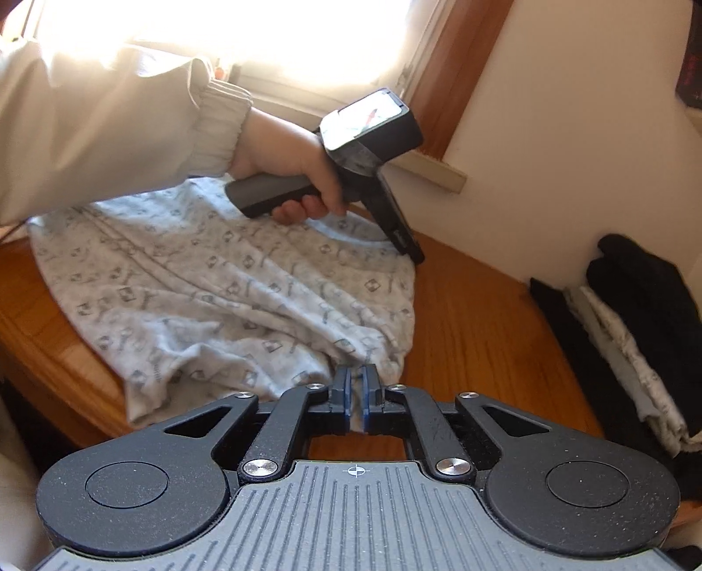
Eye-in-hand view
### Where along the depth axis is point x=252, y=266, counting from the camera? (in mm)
237mm, roughly.

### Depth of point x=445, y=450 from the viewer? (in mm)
Roughly 63mm.

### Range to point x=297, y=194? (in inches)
Somewhere near 10.7in.

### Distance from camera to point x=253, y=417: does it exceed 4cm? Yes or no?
Yes

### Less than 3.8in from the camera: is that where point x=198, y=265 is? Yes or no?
No

